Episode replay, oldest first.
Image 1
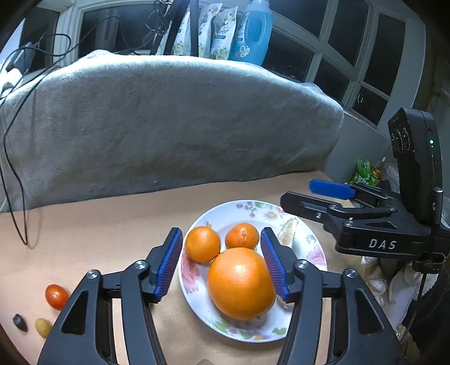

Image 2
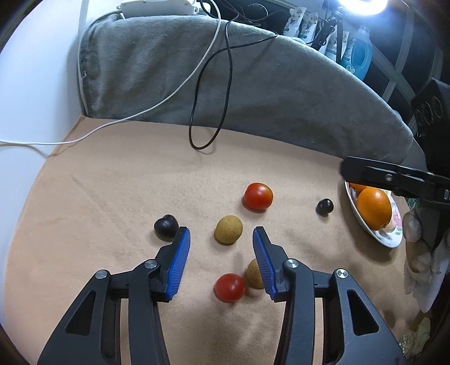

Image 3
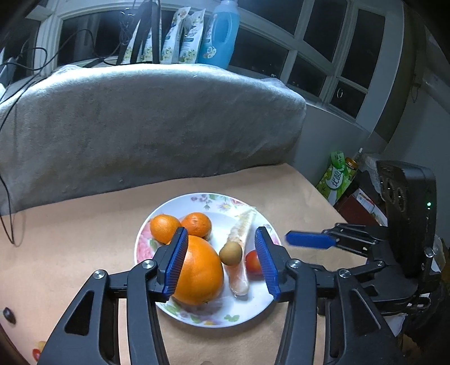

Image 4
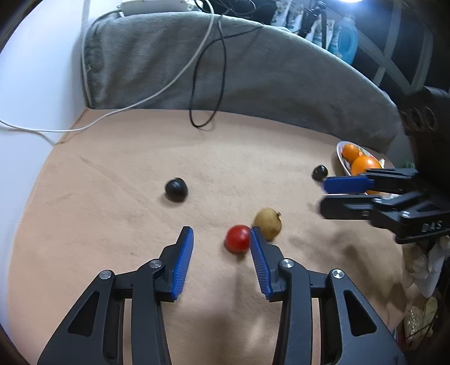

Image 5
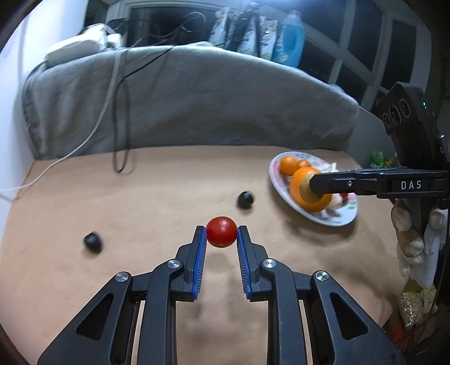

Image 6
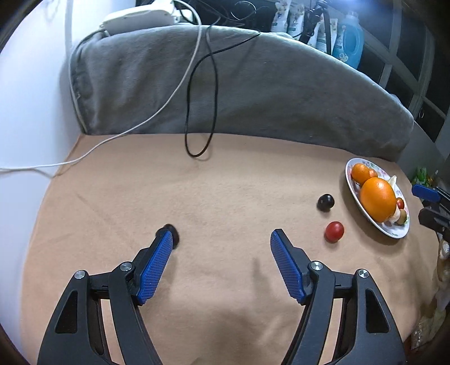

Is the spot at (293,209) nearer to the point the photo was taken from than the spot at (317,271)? no
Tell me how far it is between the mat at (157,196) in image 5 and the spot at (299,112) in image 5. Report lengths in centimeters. Around 33.4 centimetres, point to point.
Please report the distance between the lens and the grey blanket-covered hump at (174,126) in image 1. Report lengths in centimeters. Depth: 19.2 centimetres.
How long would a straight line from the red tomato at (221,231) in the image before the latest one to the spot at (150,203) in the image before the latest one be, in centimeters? Roughly 13.6 centimetres in a straight line.
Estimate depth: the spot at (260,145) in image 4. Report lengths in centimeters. About 25.7 centimetres from the camera.
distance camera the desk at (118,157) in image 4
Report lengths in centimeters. About 19.1 centimetres.
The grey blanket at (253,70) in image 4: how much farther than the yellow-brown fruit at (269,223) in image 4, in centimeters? I'd say 10.1 centimetres.
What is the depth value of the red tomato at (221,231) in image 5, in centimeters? It's 11.8 centimetres away.
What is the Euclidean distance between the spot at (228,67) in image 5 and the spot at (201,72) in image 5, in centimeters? Around 4.5 centimetres, point to point.
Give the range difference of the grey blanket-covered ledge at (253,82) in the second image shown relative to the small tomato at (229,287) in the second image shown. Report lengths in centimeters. Around 10.9 centimetres deeper.
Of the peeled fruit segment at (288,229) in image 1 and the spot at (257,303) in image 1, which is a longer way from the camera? The peeled fruit segment at (288,229) in image 1 sits farther back.
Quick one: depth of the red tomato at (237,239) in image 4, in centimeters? 13.8 centimetres, roughly.
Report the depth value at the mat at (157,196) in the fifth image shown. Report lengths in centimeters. 22.4 centimetres.
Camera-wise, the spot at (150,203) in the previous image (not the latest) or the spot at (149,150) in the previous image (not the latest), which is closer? That's the spot at (150,203) in the previous image (not the latest).
